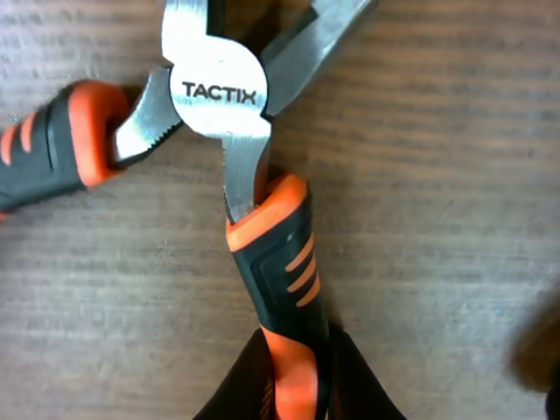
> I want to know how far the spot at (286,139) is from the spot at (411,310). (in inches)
2.1 in
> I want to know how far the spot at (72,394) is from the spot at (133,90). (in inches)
3.4 in
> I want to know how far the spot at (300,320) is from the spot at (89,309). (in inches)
2.2 in
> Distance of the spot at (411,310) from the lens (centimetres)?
9.2 cm
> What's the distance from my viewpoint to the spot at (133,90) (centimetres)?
7.7 cm
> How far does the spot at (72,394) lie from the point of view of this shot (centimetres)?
10.8 cm
